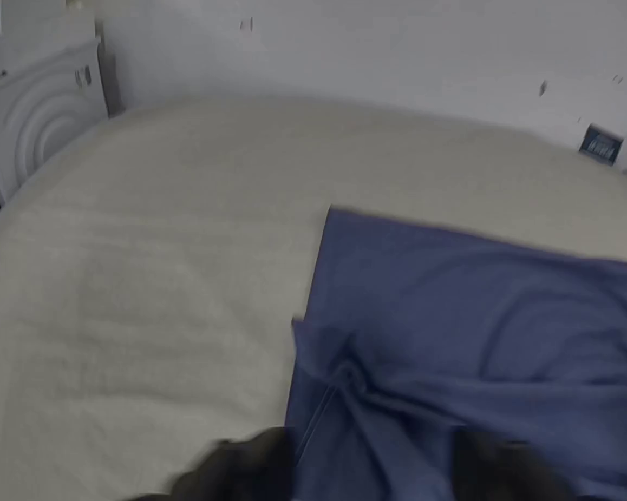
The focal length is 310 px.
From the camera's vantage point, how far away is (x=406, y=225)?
364 mm

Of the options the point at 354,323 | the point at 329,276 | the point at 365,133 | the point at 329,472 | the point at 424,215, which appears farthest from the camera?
the point at 365,133

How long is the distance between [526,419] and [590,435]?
0.076 metres

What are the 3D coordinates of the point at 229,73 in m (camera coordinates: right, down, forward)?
(-0.324, -0.639, 0.988)

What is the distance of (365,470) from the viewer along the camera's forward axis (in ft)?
0.561

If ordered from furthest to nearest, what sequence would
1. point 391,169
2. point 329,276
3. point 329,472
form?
point 391,169
point 329,276
point 329,472

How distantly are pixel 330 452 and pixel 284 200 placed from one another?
31.5 centimetres

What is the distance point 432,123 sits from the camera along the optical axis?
0.743 metres

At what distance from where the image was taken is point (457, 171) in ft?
1.639

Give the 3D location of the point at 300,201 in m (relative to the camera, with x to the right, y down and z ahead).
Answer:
(-0.019, -0.066, 0.413)

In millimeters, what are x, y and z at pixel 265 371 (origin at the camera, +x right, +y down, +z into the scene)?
(-42, 96, 234)

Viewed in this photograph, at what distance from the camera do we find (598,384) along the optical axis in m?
0.186

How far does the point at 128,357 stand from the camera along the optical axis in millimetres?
246

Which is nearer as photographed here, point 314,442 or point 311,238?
point 314,442

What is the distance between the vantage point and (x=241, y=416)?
206 millimetres

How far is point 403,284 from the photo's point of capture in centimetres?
29.4

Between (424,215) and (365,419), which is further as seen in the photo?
(424,215)

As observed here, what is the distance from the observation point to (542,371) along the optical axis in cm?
20.8

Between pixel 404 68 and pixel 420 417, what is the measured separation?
3.242 ft

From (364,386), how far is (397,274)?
0.430 ft

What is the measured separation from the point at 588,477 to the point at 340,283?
0.300m

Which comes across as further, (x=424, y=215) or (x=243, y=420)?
(x=424, y=215)

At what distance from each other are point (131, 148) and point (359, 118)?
548mm
